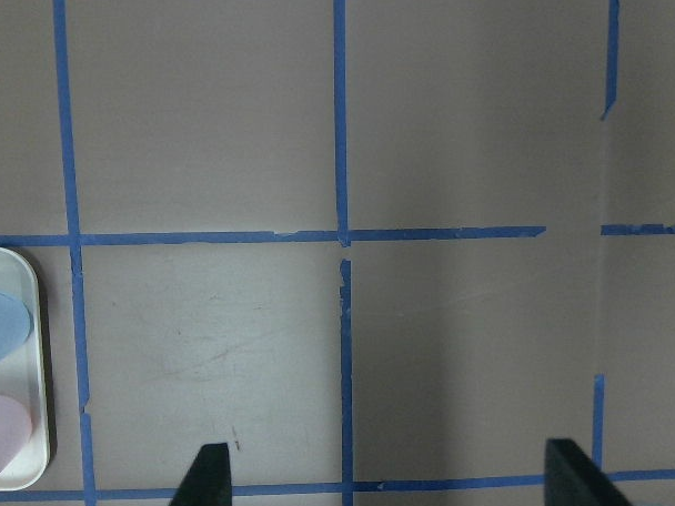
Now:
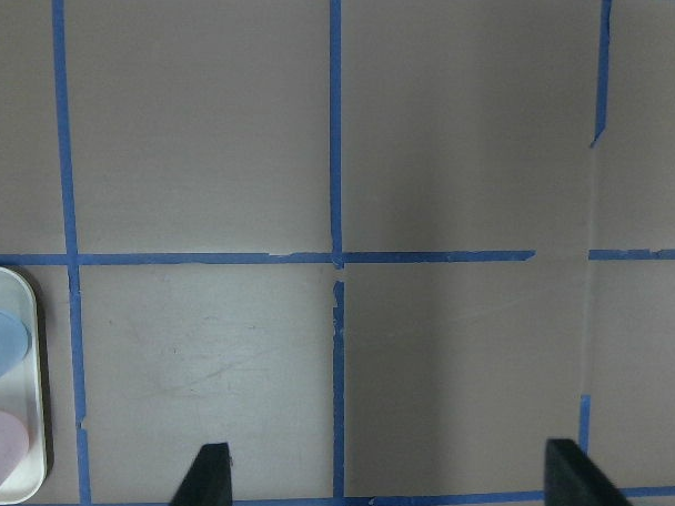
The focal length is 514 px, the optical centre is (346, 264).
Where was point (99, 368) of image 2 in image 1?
[102, 351]
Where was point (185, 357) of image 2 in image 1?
[190, 339]
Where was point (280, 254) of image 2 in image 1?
[285, 233]
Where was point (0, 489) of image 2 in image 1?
[1, 475]
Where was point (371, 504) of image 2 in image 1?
[380, 488]
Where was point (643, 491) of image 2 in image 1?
[658, 473]
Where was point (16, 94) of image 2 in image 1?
[16, 73]
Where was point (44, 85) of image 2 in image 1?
[45, 63]
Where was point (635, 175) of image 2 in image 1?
[647, 148]
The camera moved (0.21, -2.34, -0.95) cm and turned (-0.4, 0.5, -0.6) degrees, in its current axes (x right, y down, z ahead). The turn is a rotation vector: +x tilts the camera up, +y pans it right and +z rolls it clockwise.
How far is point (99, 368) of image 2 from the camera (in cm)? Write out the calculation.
Same point in image 1: (102, 351)
Lens distortion: small
With the camera's turn undone = (102, 351) rotated by (0.4, -0.5, 0.6) degrees = (96, 345)
Shift in y = 345 - 368 = -23 px
Pixels from centre = 345 - 264 = 81 px
Depth = (focal length × move down - pixels from centre × move ahead) / shift = (514 × (-2.34) - 81 × (-0.95)) / (-23) = (-1202.76 - (-76.95)) / (-23) = -1125.81 / (-23) = 48.9 cm
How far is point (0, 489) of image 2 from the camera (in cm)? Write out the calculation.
Same point in image 1: (1, 475)
Lens distortion: small
With the camera's turn undone = (1, 475) rotated by (0.4, -0.5, 0.6) degrees = (-7, 468)
Shift in y = 468 - 489 = -21 px
Pixels from centre = 468 - 264 = 204 px
Depth = (focal length × move down - pixels from centre × move ahead) / shift = (514 × (-2.34) - 204 × (-0.95)) / (-21) = (-1202.76 - (-193.8)) / (-21) = -1008.96 / (-21) = 48.0 cm
